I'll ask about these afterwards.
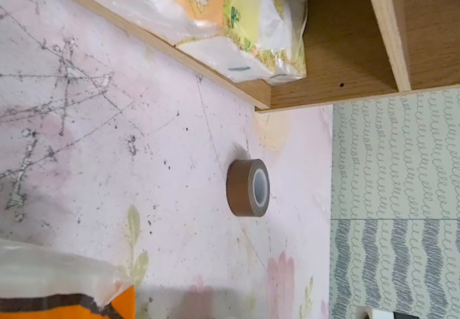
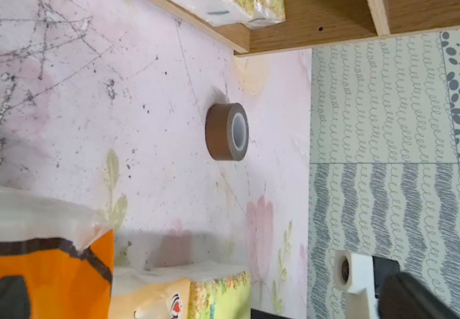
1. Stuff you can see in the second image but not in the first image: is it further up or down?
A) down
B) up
A) down
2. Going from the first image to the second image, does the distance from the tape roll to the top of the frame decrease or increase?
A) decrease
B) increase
A) decrease
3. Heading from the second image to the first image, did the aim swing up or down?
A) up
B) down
A) up
